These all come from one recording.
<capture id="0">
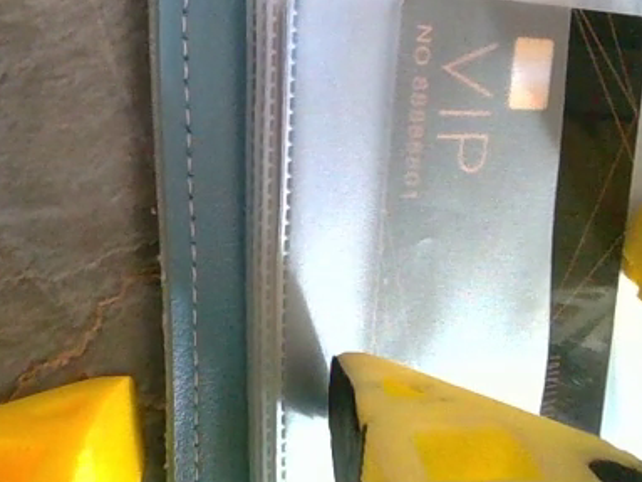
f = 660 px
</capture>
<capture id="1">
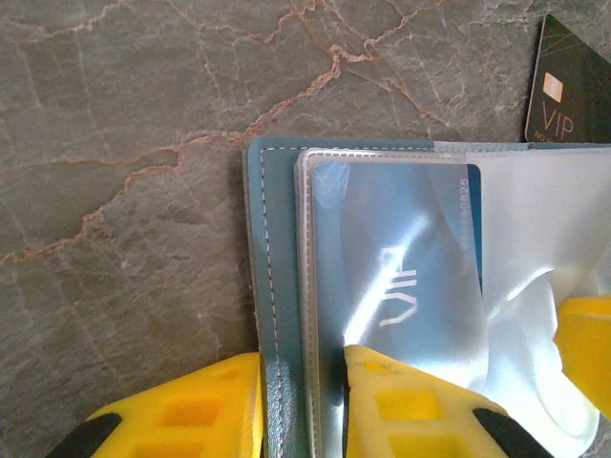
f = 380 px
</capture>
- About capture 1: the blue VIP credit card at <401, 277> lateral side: right
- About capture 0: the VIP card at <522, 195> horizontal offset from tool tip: 1.8 inches to the right
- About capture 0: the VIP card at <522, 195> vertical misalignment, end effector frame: 0.8 inches up
